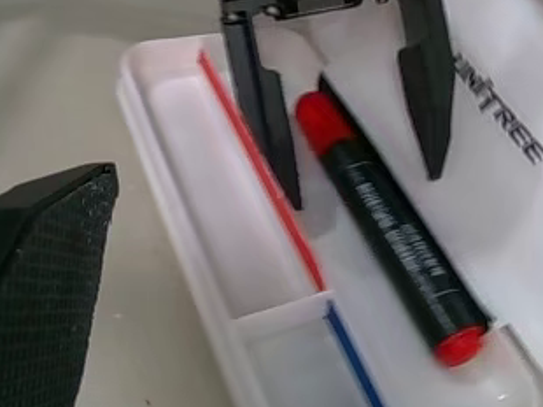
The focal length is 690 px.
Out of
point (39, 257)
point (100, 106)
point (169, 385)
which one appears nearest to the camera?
point (39, 257)

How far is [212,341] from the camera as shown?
0.742ft

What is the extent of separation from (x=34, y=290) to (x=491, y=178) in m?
0.21

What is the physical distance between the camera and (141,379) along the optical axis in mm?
214

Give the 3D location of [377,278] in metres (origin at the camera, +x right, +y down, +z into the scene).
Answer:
(0.037, 0.026, 0.246)

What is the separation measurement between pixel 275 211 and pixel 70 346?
175 millimetres

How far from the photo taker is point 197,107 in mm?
292

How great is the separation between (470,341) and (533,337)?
29 millimetres

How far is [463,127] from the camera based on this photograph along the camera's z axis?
0.26 m

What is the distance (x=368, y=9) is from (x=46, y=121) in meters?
0.14

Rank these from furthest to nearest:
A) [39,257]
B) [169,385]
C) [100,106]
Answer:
1. [100,106]
2. [169,385]
3. [39,257]

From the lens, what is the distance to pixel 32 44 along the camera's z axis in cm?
30.5

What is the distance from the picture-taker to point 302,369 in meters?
0.22

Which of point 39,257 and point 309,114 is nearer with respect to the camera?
point 39,257

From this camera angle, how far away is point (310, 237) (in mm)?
255

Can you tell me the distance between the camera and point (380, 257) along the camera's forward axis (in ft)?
0.80

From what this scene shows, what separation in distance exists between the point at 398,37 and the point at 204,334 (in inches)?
5.14

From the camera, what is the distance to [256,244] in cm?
25.2

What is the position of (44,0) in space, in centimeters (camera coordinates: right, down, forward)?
(-10.8, -9.7, 32.4)

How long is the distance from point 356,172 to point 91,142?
0.345 ft

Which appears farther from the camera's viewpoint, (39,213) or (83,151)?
(83,151)

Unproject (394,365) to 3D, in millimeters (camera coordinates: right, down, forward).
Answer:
(40, 51, 227)
